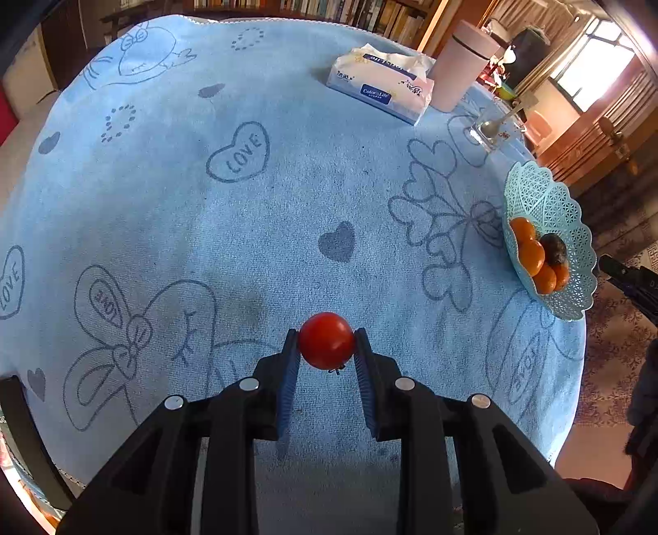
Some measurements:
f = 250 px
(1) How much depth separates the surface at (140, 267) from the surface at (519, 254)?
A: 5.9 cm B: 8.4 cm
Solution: A
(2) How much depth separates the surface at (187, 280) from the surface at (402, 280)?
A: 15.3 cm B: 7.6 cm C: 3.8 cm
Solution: C
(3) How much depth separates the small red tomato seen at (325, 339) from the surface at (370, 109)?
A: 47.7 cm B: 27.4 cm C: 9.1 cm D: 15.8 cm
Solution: D
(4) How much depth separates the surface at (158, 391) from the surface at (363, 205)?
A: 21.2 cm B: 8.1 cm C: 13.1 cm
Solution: B
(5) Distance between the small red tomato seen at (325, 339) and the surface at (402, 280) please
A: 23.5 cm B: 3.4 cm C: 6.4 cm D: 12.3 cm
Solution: D
